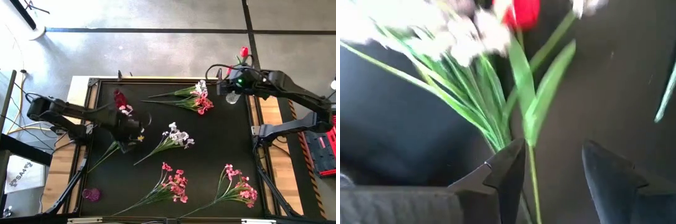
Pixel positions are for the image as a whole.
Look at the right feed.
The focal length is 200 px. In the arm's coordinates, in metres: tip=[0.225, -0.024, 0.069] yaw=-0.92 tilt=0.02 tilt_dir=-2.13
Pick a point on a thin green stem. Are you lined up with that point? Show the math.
Thin green stem: pixel (533, 180)
Where the gripper would land: (549, 104)
Offset right in the image ≈ -0.015 m
Offset up in the image ≈ -0.089 m
Image right, in the arm's axes = (cos(yaw), sin(yaw)) = (cos(-0.92), sin(-0.92)) = (0.606, -0.796)
Image up, in the arm's axes = (-sin(yaw), cos(yaw)) = (0.796, 0.606)
Move = offset right × image right + offset up × image up = -0.015 × (0.606, -0.796) + (-0.089) × (0.796, 0.606) = (-0.080, -0.042) m
New position = tip + move = (0.225, -0.024) + (-0.080, -0.042) = (0.145, -0.066) m
Length of the move = √((-0.080)² + (-0.042)²) = 0.090 m
Lined up (within 0.02 m)? 0.090 ≥ 0.02, so no
